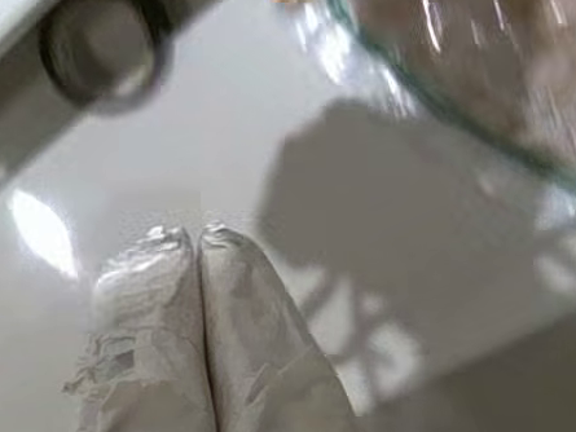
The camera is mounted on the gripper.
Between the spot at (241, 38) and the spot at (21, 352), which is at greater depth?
the spot at (21, 352)
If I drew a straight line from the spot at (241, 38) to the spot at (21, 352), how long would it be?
~22.6 cm
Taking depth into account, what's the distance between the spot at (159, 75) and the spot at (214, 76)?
~2.6 cm
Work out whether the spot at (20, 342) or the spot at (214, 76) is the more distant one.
the spot at (20, 342)
